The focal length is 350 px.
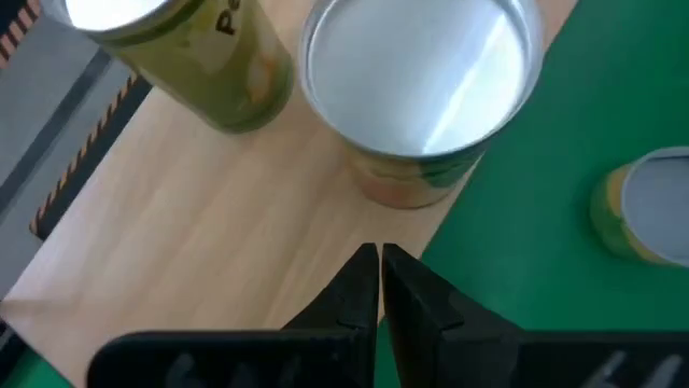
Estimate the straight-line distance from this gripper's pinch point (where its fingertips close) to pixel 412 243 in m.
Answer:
0.079

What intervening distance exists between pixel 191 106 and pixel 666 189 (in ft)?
0.843

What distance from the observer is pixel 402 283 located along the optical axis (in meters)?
0.078

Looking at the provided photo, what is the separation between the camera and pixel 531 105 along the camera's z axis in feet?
0.763

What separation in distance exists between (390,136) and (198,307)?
0.158m

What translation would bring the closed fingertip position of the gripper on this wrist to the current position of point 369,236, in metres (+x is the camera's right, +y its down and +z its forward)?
(0.002, 0.002, 0.078)

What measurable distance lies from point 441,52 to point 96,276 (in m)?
0.224

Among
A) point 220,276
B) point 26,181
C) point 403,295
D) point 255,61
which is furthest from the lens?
point 26,181

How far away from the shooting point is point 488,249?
0.220m

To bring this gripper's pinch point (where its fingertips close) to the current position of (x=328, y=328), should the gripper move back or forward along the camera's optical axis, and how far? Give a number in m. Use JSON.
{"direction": "back", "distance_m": 0.051}

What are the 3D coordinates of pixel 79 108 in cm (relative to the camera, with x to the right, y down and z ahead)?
(-99.8, -33.0, 128.2)

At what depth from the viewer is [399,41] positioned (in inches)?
3.96

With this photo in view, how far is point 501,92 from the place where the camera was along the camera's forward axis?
0.303 ft

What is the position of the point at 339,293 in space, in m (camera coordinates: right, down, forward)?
(-0.002, 0.020, 0.071)

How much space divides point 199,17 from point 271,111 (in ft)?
0.257

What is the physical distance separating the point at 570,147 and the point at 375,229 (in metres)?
0.143

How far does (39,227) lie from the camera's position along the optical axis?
122.4 centimetres

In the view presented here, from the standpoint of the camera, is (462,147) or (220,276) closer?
(462,147)

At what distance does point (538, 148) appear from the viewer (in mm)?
227

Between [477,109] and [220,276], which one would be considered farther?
[220,276]

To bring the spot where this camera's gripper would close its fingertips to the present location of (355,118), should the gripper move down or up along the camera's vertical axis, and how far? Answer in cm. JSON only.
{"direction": "up", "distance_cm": 4.1}

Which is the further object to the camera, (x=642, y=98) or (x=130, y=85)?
(x=130, y=85)

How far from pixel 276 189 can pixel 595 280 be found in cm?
19.9

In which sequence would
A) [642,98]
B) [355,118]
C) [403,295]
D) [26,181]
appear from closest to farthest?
[403,295] → [355,118] → [642,98] → [26,181]

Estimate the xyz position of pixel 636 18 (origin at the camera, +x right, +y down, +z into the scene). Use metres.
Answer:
(0.195, -0.120, 0.232)

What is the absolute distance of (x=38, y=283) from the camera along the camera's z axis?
0.209m

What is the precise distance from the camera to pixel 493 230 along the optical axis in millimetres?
222
